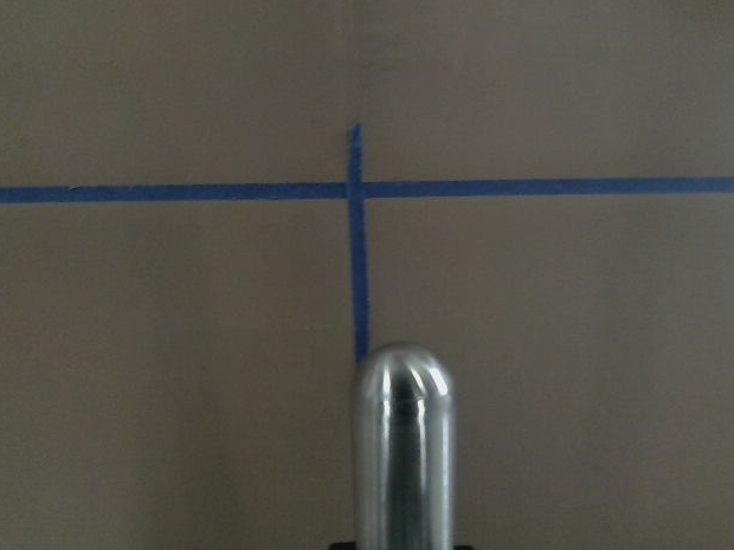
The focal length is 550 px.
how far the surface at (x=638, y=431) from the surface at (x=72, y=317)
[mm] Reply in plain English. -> Between the surface at (x=638, y=431) and the surface at (x=72, y=317), the distance is 338 millimetres.
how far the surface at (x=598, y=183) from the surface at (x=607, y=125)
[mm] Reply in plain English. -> Between the surface at (x=598, y=183) and the surface at (x=607, y=125), the distance is 37 millimetres.
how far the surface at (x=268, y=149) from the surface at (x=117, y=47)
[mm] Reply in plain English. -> Between the surface at (x=268, y=149) and the surface at (x=117, y=47), the distance is 110 millimetres.
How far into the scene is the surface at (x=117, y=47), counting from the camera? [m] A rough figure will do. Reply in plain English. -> The surface at (x=117, y=47) sits 0.33 metres from the camera.
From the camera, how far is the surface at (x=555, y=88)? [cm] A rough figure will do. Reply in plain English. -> The surface at (x=555, y=88) appears at a camera distance of 34 centimetres.
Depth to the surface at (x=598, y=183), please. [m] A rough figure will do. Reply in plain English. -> From where the picture was taken, the surface at (x=598, y=183) is about 0.34 metres away.
